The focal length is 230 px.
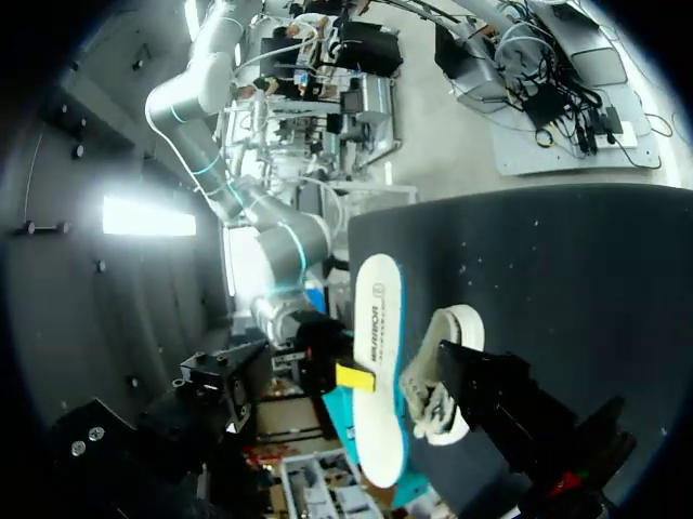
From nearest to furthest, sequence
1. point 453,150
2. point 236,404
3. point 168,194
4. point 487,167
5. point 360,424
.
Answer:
1. point 236,404
2. point 360,424
3. point 487,167
4. point 453,150
5. point 168,194

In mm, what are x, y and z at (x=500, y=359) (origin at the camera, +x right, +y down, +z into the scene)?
(54, 35, 67)

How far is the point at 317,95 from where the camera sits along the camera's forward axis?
1758 mm

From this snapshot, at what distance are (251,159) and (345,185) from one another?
41.98 inches

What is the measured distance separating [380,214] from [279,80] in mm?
2228

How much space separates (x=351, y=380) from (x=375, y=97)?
204.0 centimetres

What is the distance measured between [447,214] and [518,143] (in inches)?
30.43

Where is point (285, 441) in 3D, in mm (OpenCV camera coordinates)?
(-805, 2080, 2029)

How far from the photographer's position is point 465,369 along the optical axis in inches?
2.90

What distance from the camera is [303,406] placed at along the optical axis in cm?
340.7

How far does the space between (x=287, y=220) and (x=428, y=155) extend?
1.31 m

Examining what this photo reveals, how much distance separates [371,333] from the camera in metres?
0.20

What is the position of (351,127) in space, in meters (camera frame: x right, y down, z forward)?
(-0.021, -1.407, 2.014)

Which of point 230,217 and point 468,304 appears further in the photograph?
point 230,217

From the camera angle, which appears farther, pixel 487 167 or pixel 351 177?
pixel 351 177

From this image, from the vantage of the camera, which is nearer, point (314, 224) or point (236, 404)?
point (236, 404)

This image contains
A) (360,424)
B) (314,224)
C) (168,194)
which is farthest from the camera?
(168,194)

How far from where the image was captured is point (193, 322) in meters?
3.60

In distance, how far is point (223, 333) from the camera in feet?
14.67

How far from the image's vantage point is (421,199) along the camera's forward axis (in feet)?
5.00

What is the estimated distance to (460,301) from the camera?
1.065 feet

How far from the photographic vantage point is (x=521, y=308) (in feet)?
0.72

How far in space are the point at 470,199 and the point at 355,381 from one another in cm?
27.8
